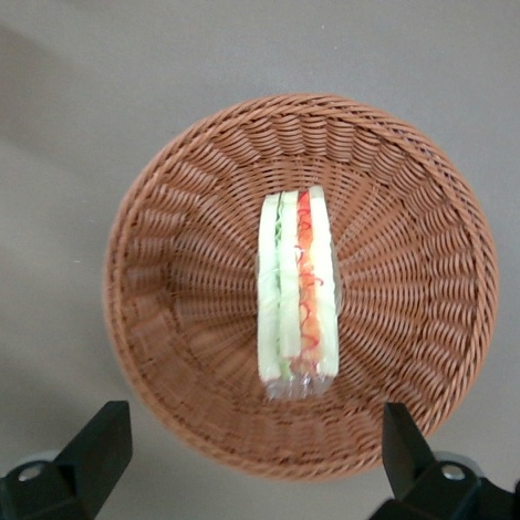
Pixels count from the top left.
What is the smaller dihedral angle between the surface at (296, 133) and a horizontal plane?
63°.
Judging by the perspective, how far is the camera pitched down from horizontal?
82°.
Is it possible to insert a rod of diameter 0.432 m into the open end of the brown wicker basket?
No.
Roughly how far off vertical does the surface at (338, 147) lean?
26°.
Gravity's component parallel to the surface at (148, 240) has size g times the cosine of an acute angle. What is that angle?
31°.
